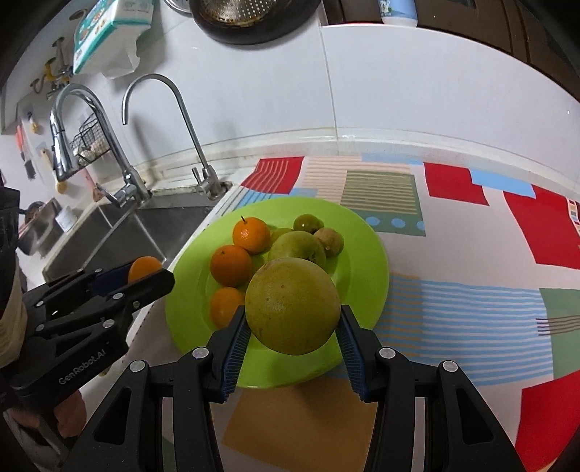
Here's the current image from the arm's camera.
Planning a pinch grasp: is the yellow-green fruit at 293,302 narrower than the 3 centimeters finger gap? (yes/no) no
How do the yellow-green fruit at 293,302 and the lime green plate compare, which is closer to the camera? yellow-green fruit
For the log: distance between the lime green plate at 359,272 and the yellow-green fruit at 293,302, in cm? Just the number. 11.7
